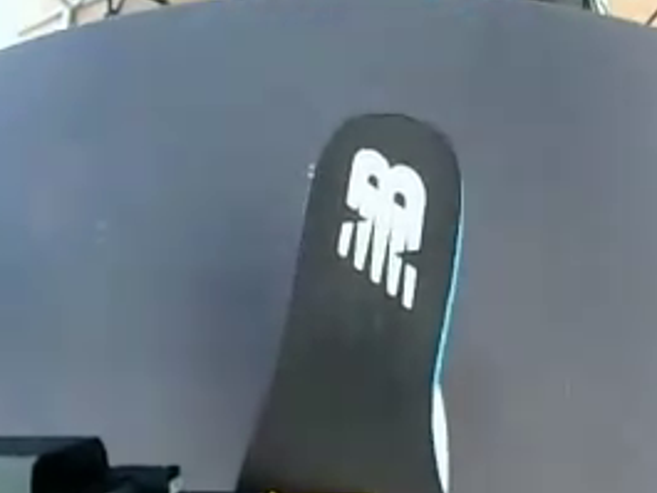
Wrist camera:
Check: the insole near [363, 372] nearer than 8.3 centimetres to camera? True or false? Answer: False
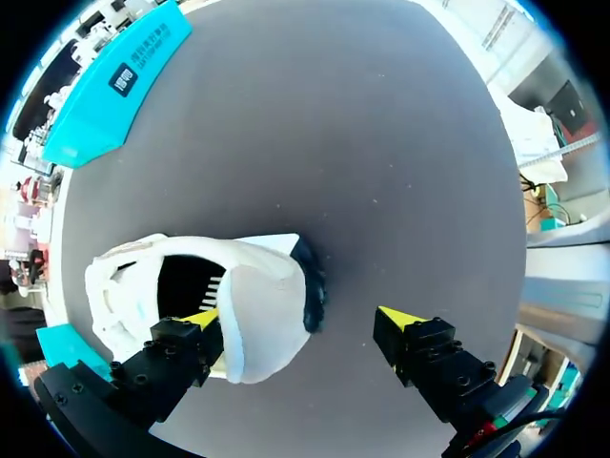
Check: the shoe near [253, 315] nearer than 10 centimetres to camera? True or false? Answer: True
